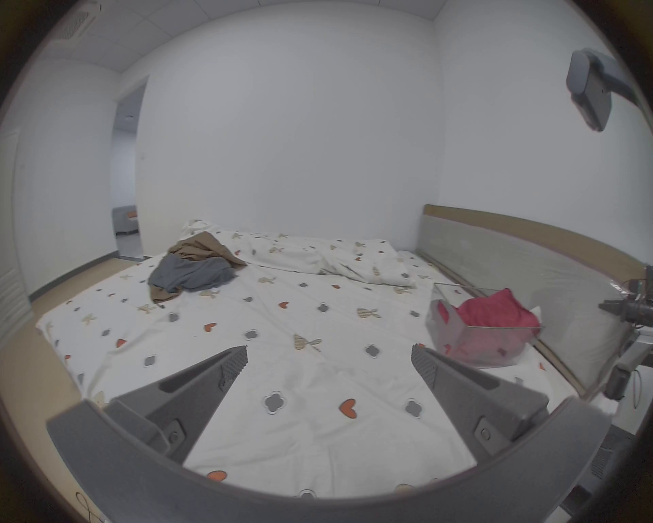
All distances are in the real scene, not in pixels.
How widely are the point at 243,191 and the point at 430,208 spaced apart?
60.02 inches

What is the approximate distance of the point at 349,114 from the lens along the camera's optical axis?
108.5 cm

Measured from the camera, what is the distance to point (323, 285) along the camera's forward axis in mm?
773

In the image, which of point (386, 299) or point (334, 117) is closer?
point (386, 299)

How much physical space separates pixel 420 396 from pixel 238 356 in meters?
0.404

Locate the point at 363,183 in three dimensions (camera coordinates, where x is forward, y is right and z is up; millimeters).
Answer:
(1271, 283, 608)

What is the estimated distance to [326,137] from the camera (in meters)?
1.155

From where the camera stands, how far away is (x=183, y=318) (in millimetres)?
464

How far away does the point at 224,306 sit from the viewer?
56.3 centimetres

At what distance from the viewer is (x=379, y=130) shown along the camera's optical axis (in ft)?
3.706

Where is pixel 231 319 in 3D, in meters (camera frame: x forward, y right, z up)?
(0.503, -0.301, -0.181)

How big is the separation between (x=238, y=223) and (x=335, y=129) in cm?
107.1

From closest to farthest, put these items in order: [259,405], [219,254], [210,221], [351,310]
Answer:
1. [259,405]
2. [351,310]
3. [219,254]
4. [210,221]

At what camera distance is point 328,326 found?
0.522 m

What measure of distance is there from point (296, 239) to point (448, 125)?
1.627 metres

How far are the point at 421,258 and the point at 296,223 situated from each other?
1.019m

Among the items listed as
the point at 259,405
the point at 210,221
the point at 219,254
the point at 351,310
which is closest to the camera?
the point at 259,405

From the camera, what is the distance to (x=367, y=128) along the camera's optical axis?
3.692ft

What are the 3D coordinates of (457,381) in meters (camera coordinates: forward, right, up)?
(0.051, 0.052, -0.047)

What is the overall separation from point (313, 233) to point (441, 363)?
1359 mm

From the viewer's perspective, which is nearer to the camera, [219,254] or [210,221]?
[219,254]

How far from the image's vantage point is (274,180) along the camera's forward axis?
50.02 inches
